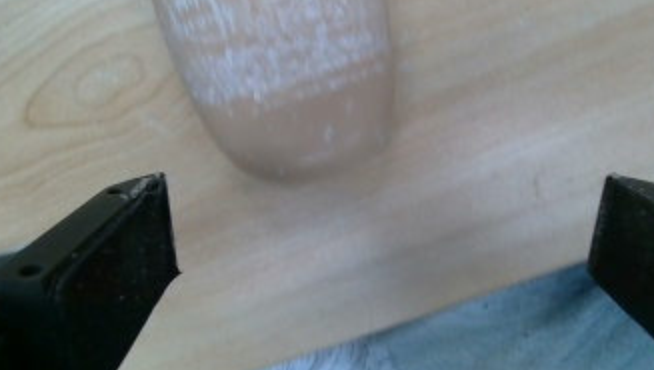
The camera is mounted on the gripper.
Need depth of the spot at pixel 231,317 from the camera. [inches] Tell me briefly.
The spot at pixel 231,317 sits 6.6 in from the camera.
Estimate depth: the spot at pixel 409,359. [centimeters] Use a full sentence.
Relative to the camera, the spot at pixel 409,359 sits at a depth of 23.3 cm.
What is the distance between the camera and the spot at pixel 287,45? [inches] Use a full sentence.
From the viewpoint of this photo, the spot at pixel 287,45 is 4.1 in away.
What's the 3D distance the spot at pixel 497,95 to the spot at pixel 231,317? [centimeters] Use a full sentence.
The spot at pixel 231,317 lies at a distance from the spot at pixel 497,95 of about 12.5 cm.
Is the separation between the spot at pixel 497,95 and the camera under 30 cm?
yes
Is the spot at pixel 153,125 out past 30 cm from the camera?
no
